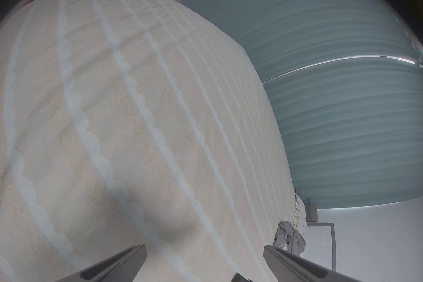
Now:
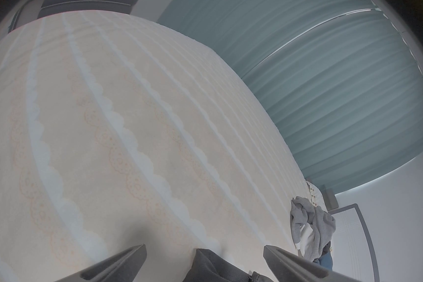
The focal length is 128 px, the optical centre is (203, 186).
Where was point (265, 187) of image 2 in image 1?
[264, 224]
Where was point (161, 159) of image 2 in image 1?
[225, 237]
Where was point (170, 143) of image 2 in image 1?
[229, 224]
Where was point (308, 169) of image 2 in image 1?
[299, 182]
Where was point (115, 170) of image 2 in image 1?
[211, 253]
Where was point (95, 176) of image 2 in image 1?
[204, 260]
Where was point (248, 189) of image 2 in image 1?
[256, 232]
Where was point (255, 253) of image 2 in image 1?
[251, 269]
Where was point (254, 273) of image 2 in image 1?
[250, 280]
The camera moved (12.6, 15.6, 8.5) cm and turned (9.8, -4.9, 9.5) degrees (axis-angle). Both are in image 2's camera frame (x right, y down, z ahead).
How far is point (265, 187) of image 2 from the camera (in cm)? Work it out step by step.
Same point in image 1: (264, 224)
Lens distortion: too large to triangulate
Depth ≈ 27.6 cm
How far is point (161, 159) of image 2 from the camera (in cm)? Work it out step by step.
Same point in image 1: (225, 237)
Lens distortion: small
Without the rotation = (225, 237) rotated by (-9.8, 4.9, -9.5) degrees = (250, 260)
Shift in y = 260 - 159 = 101 px
Pixels from centre = 260 - 186 = 74 px
Depth = (focal length * move down - pixels from centre * move ahead) / shift = (128 * 15.6 - 74 * 8.5) / 101 = (1996.8 - 629) / 101 = 1367.8 / 101 = 13.5 cm
